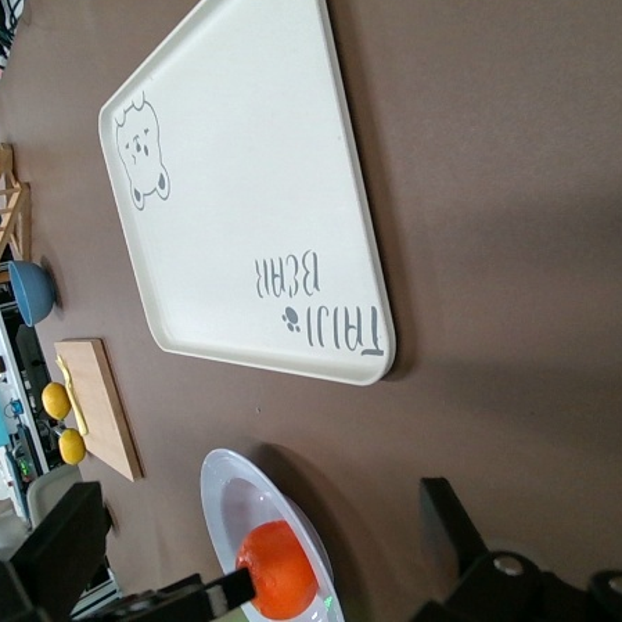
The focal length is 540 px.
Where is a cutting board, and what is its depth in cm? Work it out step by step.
Location: (108, 441)
Endpoints: (77, 340), (119, 473)
Size in the image = √((119 − 77)² + (473 − 340)²) = 139 px
True size ≈ 24.5 cm
Distance = focal length × true size ÷ size in the image = 540 × 24.5 ÷ 139 = 95.2 cm
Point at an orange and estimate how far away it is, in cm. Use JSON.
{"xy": [272, 553], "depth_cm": 42.8}
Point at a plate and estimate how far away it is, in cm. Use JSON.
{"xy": [241, 500], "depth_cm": 51.5}
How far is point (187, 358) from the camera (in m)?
0.580
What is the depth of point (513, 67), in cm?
21.7
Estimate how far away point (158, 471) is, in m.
0.793
